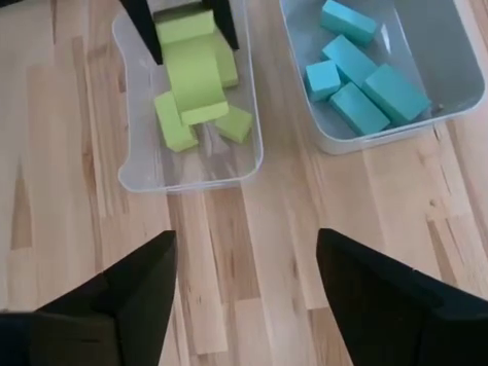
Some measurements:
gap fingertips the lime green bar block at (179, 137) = 10.7 in
